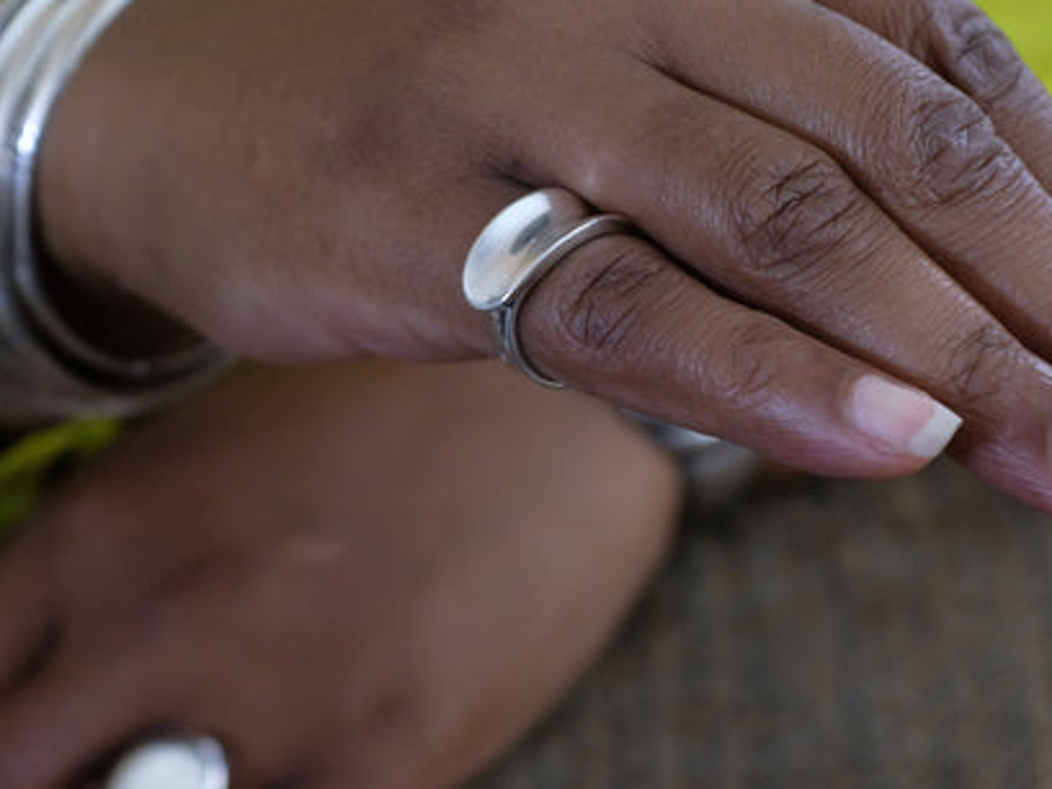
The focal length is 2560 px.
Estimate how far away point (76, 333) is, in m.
0.40
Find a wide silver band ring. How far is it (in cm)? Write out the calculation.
Position in the image: (527, 261)
Endpoints: (496, 341), (568, 189)
Span in the image = √((568 - 496)² + (341 - 189)²) = 168 px
True span ≈ 2.0 cm
Depth = focal length × true span / span in the image = 2560 × 2.0 / 168 = 30.5 cm
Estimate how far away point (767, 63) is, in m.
0.31
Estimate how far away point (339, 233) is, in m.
0.33
